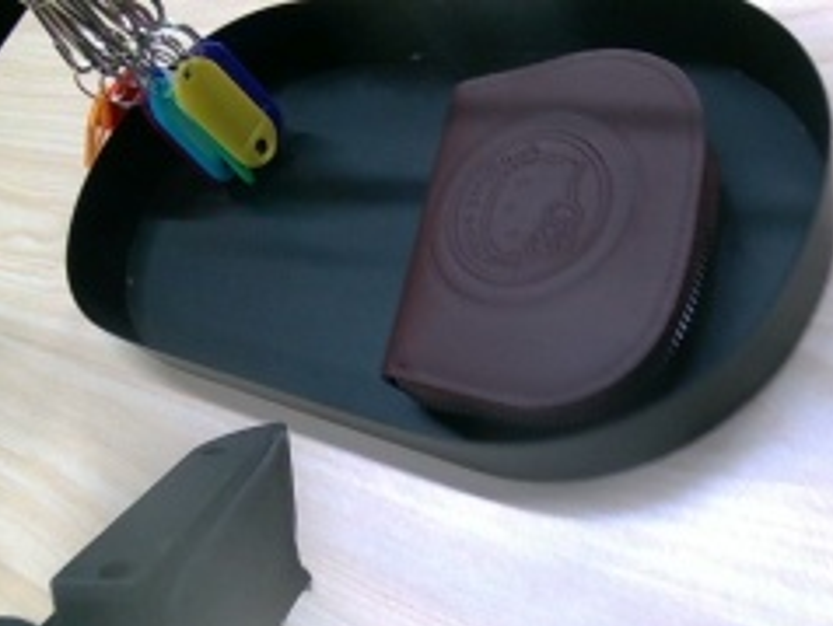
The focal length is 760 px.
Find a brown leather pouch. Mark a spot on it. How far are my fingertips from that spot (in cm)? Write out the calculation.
Where the fingertips would meet: pixel (570, 463), depth ≈ 11.2 cm
Brown leather pouch: pixel (568, 215), depth ≈ 20.5 cm
Forward = object depth - fingertip depth = 20.5 - 11.2 = 9.3 cm
Right of the fingertips ≈ 0.7 cm
Down from the fingertips ≈ -6.1 cm
Distance = sqrt(forward^2 + right^2 + down^2) = sqrt(9.3^2 + 0.7^2 + (-6.1)^2) = 11.1 cm
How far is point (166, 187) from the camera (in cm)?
34.4
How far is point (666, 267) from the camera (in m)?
0.190
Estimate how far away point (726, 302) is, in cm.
20.7
